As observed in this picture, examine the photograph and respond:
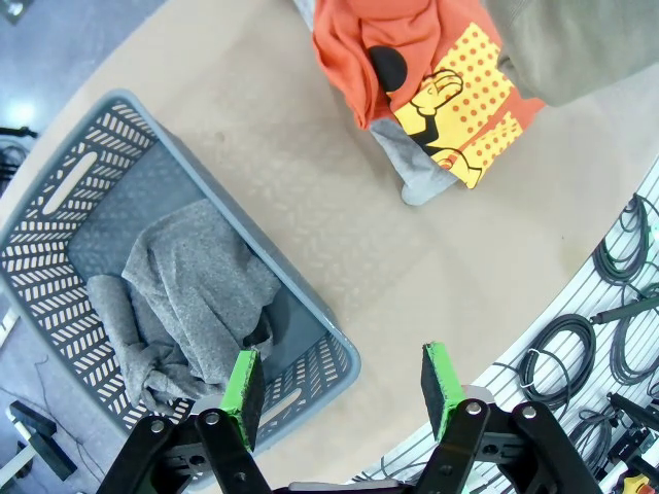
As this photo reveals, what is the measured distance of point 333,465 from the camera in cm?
41.8

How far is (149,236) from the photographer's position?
310 mm

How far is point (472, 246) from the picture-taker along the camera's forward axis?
398 mm

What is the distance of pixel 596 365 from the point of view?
582 millimetres

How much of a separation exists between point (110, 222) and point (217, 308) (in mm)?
177

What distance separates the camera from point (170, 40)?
358mm

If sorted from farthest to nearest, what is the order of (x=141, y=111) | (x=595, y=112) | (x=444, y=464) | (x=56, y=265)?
(x=595, y=112) → (x=56, y=265) → (x=141, y=111) → (x=444, y=464)

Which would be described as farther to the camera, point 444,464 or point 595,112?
point 595,112

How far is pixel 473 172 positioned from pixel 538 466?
325mm

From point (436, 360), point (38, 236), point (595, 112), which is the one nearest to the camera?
point (436, 360)

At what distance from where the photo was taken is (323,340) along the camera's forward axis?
1.258 ft

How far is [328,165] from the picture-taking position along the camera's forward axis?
38.2 cm

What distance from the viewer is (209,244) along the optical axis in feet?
1.072

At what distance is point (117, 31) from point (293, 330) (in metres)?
1.454

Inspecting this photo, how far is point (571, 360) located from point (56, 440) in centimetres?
211.0

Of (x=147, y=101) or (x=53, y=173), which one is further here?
(x=147, y=101)

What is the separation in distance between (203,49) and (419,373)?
44.5cm

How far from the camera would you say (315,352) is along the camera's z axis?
14.57 inches

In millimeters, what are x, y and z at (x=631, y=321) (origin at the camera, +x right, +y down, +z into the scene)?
(622, 150, 577)

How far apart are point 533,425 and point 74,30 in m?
1.829

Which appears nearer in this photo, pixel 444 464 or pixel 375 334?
pixel 444 464

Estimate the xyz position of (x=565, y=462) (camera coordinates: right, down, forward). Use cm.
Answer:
(6.0, 5.4, 7.0)

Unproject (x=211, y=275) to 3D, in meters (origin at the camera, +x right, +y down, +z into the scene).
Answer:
(-0.106, 0.024, 0.322)
